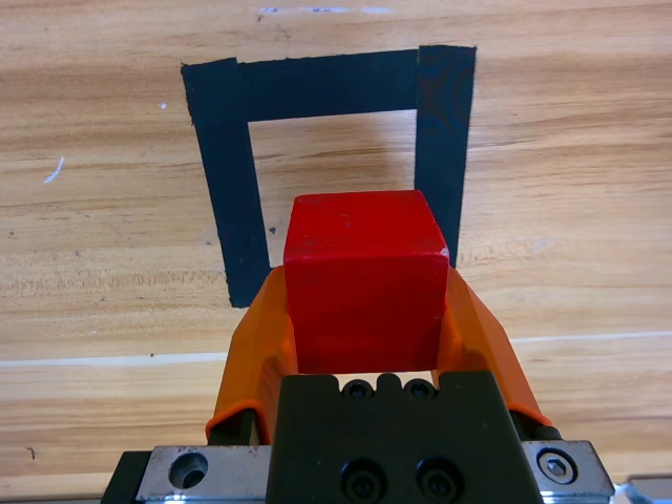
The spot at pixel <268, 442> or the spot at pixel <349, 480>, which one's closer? the spot at pixel <349, 480>
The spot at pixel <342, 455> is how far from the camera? 65 millimetres
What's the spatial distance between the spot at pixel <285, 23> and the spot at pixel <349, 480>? 136 millimetres
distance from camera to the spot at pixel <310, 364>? 117 millimetres
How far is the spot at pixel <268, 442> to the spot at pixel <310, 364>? 30 millimetres
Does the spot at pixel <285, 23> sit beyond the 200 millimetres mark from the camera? no
